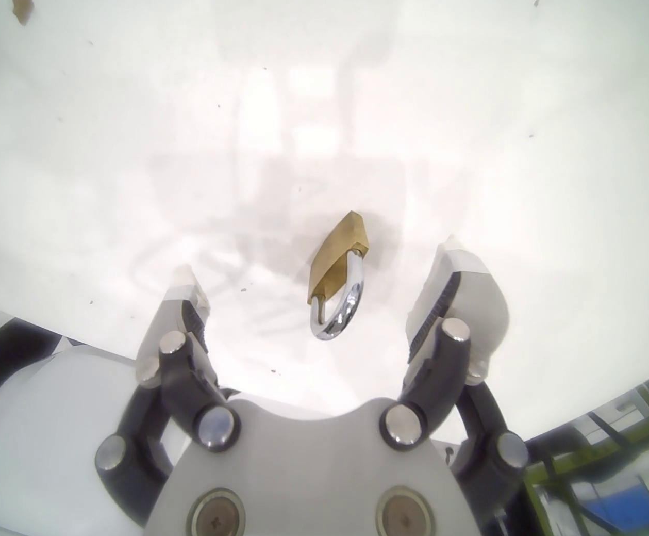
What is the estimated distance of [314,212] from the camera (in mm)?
133

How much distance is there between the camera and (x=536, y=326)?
0.19m

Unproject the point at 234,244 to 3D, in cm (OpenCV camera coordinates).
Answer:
(-5.3, -1.4, 14.6)

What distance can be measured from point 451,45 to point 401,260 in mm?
103

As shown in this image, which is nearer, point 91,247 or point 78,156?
point 78,156

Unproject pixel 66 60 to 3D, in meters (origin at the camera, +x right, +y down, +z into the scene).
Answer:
(-0.110, -0.088, 0.088)

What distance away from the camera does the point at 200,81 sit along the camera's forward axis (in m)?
0.10

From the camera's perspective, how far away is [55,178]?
0.393ft

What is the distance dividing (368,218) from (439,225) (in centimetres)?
4.1

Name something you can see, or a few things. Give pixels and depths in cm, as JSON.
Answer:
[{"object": "counter", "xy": [147, 124], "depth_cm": 10.6}, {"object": "lock", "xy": [335, 255], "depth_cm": 11.7}]

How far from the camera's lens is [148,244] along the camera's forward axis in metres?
0.15

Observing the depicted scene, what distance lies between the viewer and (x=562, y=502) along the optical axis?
3.646 ft

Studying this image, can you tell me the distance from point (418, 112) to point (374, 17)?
0.127ft

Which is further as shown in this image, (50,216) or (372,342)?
(372,342)

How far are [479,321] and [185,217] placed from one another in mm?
146

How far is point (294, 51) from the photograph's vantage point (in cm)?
9.0

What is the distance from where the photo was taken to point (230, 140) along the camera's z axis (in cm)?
11.1

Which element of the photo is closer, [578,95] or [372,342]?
[578,95]
